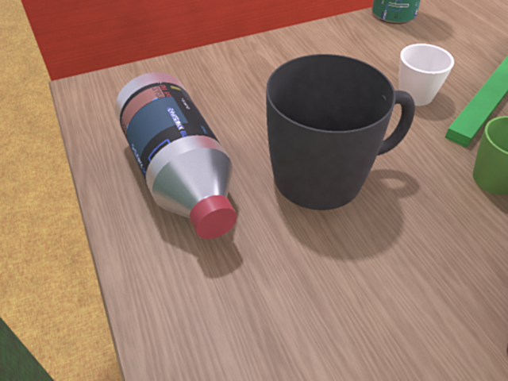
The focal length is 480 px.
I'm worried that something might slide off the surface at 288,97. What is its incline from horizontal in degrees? 86
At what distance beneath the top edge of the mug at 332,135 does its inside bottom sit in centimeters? 8.4
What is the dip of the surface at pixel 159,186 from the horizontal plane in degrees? 70
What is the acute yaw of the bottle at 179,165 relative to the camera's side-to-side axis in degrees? 64
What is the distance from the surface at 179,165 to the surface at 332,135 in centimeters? 10.4
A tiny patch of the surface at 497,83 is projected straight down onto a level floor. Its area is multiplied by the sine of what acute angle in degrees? 90
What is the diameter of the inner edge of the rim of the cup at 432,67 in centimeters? 4.3
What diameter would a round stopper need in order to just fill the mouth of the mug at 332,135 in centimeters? 8.7
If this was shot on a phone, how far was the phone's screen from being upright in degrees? 48
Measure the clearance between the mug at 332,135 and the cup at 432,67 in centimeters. 7.5
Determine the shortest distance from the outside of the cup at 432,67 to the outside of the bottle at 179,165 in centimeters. 19.1
